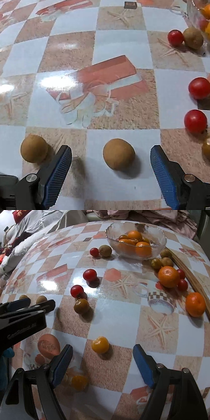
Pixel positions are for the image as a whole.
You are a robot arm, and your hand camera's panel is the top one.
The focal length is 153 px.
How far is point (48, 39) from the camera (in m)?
0.184
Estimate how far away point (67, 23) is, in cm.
19.3
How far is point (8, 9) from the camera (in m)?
0.242
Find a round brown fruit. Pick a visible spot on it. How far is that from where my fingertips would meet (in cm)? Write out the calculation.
Where the fingertips would meet: pixel (110, 147), depth ≈ 13.1 cm
Round brown fruit: pixel (118, 154), depth ≈ 10.9 cm
Forward = object depth - fingertip depth = 10.9 - 13.1 = -2.2 cm
Right of the fingertips ≈ 0.6 cm
Down from the fingertips ≈ -0.1 cm
Total distance = sqrt(forward^2 + right^2 + down^2) = sqrt((-2.2)^2 + 0.6^2 + (-0.1)^2) = 2.3 cm
